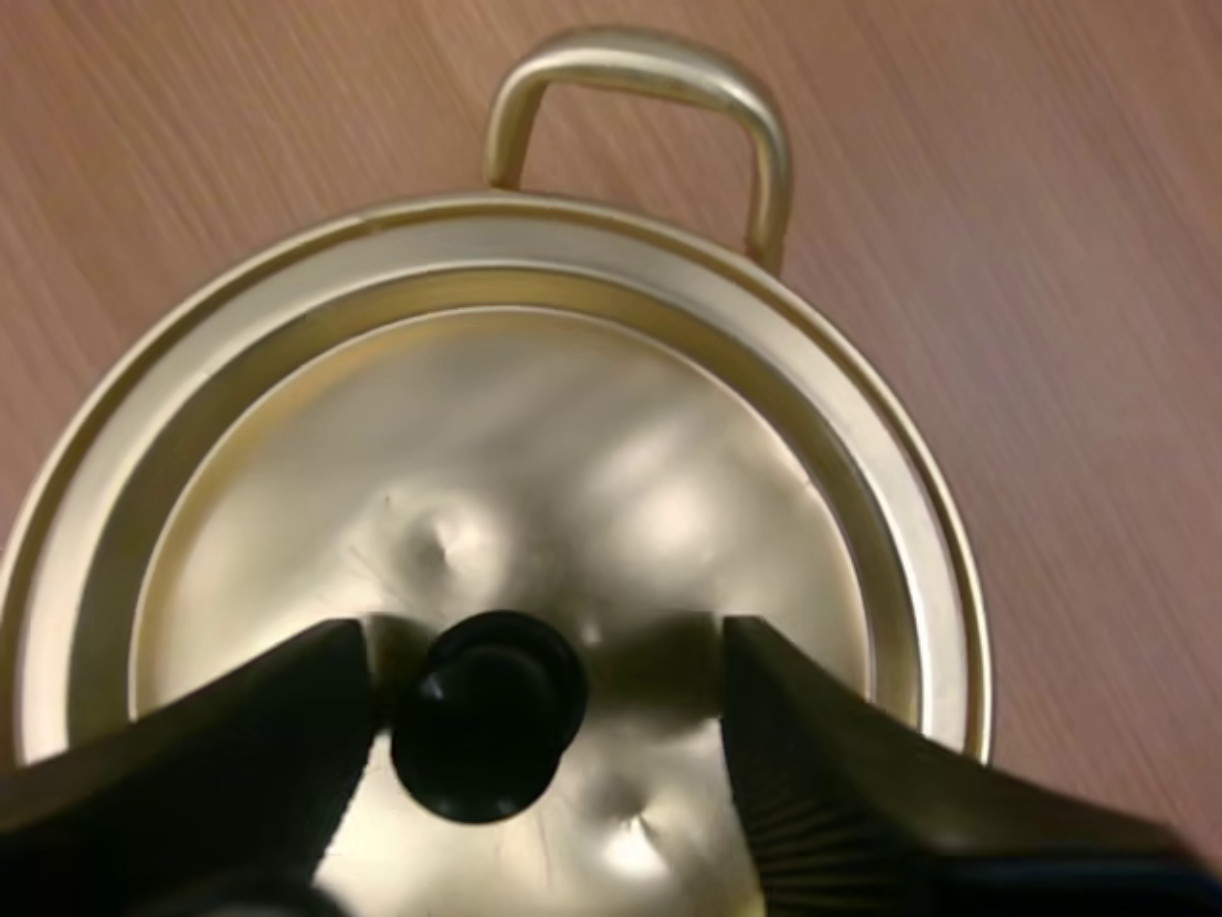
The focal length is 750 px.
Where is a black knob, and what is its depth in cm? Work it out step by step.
Location: (489, 715)
Edge pixels: (435, 812), (539, 621)
Span in pixels = sqrt((539 - 435)**2 + (812 - 621)**2) = 217 px
Real span ~ 3.3 cm
Distance = focal length * real span / span in pixels = 750 * 3.3 / 217 = 11.4 cm
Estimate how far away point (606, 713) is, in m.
0.131
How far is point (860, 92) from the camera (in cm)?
20.9
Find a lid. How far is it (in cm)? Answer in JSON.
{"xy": [447, 409], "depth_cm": 13.5}
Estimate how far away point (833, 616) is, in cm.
13.7
